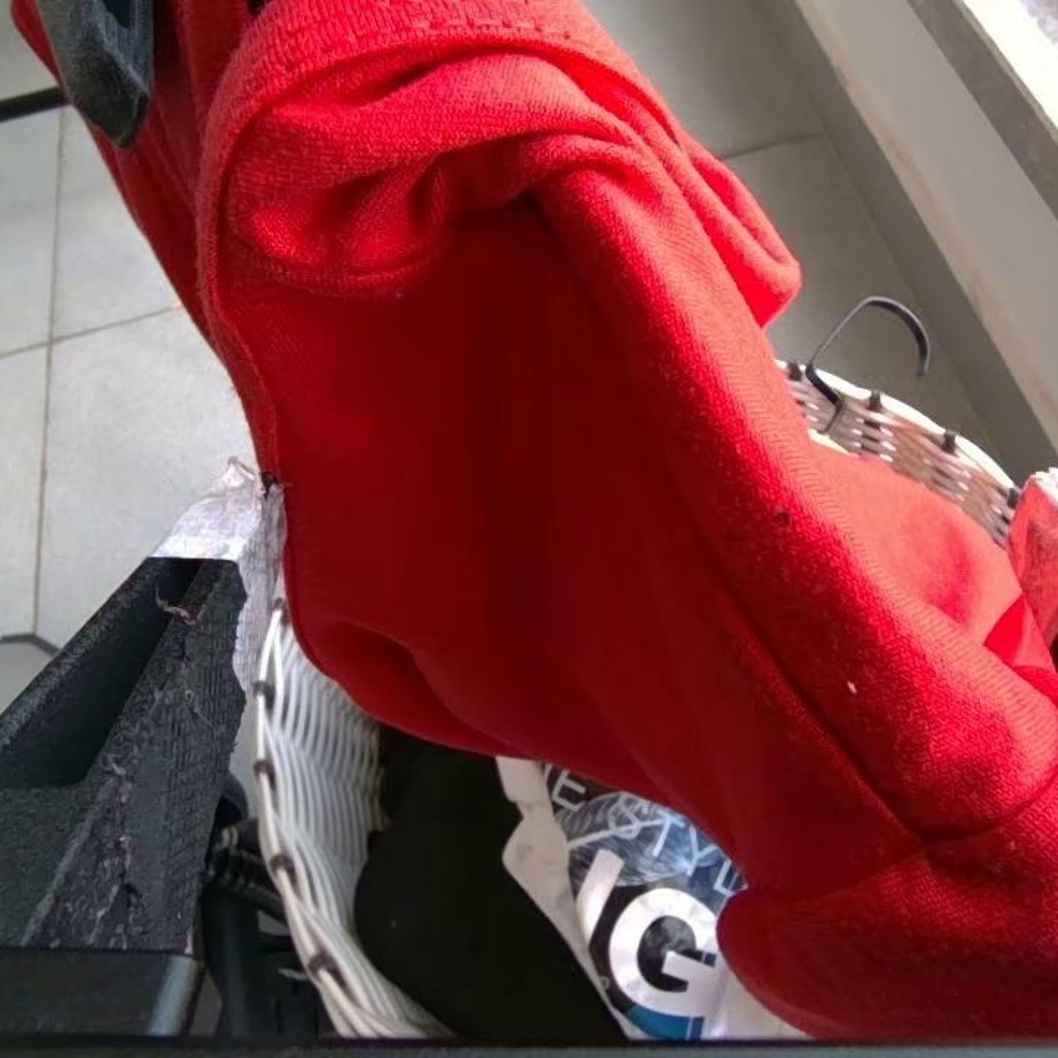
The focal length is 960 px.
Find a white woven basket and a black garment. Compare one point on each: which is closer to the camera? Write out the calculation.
White woven basket: pixel (319, 773), depth ≈ 44.0 cm
Black garment: pixel (457, 935), depth ≈ 38.4 cm
Comparison: 38.4 < 44.0
Answer: black garment
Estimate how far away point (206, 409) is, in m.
0.960
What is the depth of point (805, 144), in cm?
109.6
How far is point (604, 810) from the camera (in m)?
0.365
